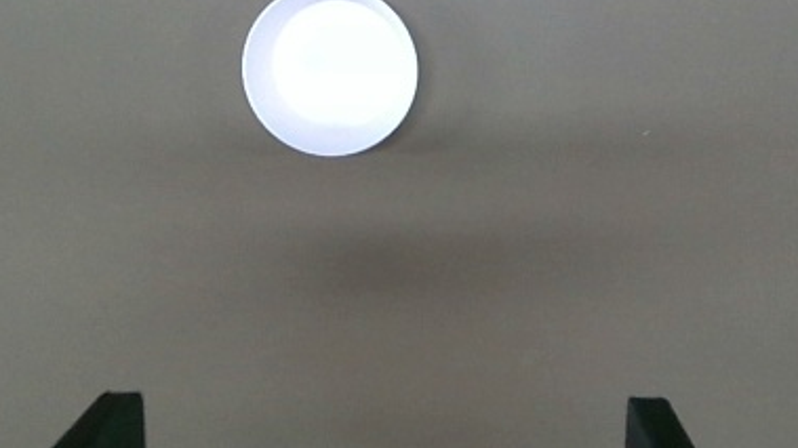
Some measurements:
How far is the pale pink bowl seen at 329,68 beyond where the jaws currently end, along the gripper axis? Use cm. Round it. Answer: Approx. 44 centimeters.
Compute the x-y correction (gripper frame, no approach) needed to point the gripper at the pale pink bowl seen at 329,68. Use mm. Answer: 71 millimeters to the left, then 50 millimeters up.
